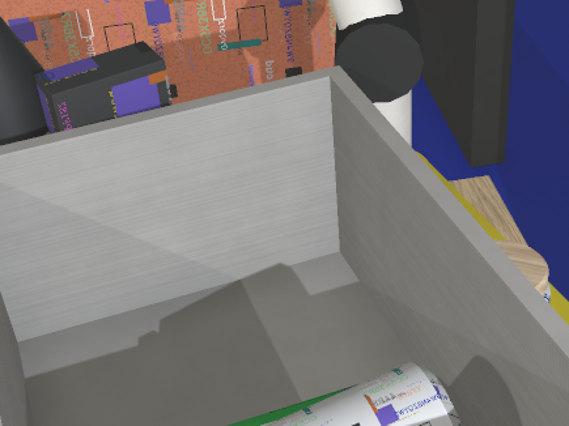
Find the distance between the spot at pixel (353, 197) and the camera. I need it in cm. Return JSON. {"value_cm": 77.5}
Estimate the real-world distance between the spot at pixel (183, 282) and the spot at pixel (521, 361). I need it in cm. Return JSON. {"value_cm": 33.8}
Distance of the spot at pixel (521, 361) from the lens in cm? Return JSON. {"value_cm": 55.3}
Range to the spot at pixel (262, 329) in cm? Return JSON. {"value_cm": 77.9}
camera to the spot at pixel (143, 387) distance pls
I need it in cm. Return JSON. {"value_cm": 73.8}
camera to the spot at pixel (183, 282) distance pls
I need it in cm. Return JSON. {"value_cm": 81.4}
